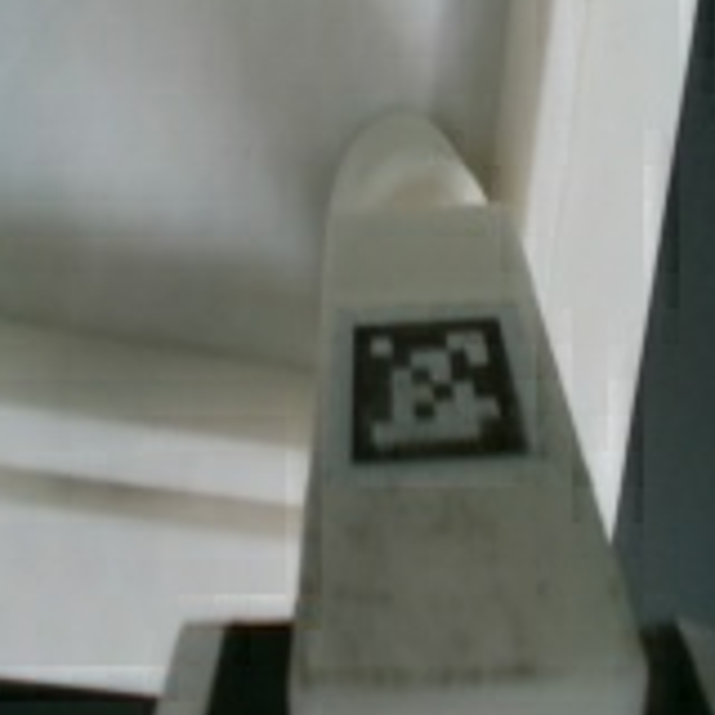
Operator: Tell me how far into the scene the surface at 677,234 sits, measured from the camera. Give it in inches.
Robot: around 6.4in
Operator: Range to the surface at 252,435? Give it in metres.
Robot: around 0.137m
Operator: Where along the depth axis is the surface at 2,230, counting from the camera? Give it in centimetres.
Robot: around 14.9cm
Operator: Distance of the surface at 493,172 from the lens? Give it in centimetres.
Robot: around 15.3cm
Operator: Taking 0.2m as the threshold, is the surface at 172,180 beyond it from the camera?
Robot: no
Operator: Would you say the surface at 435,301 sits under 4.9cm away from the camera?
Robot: no
